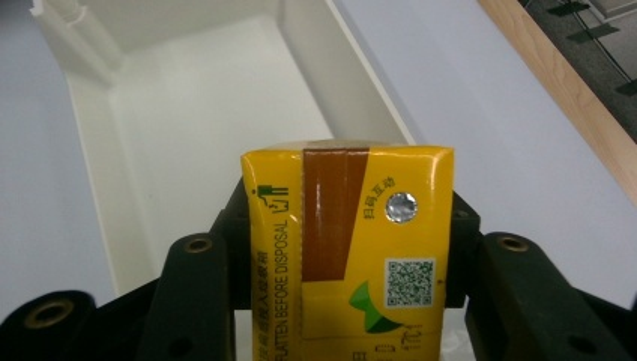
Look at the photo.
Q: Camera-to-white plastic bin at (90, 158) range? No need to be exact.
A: It's 24 cm away.
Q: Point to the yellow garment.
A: I don't see a yellow garment.
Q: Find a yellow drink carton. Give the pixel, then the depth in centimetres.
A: (349, 241), 7 cm
